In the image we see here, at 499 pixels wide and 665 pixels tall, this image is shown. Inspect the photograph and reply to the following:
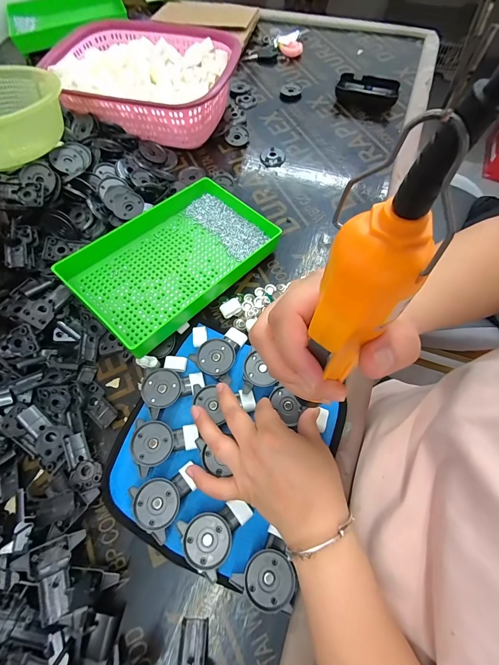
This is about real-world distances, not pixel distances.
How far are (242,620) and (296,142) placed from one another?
2.112ft

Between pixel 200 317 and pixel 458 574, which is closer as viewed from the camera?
pixel 458 574

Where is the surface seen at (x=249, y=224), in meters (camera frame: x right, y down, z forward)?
(0.000, -0.151, 0.432)

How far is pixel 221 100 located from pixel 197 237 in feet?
0.84

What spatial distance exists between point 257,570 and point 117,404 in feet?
0.73

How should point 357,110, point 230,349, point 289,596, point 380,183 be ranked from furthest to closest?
1. point 357,110
2. point 380,183
3. point 230,349
4. point 289,596

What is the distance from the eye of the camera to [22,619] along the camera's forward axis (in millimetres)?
264

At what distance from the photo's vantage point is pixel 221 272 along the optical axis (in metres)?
0.40

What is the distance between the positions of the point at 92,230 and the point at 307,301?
37.5cm

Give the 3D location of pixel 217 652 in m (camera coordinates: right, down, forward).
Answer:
(-0.028, 0.279, 0.269)

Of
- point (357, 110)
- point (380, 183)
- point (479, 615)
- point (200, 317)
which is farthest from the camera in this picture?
point (357, 110)

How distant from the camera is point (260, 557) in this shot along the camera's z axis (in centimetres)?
27.1

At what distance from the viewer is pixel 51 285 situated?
38.7cm

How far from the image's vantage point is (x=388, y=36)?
65.1cm

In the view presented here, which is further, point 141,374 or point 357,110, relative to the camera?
point 357,110

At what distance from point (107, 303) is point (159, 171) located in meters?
0.26

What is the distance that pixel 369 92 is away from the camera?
0.56 meters

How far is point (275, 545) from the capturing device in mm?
276

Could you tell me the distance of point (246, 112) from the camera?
0.56 meters

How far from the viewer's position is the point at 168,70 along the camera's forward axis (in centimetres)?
54.5

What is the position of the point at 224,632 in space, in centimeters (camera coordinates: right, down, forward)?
(-2.2, 26.5, 27.2)

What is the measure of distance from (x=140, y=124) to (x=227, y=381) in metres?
0.44
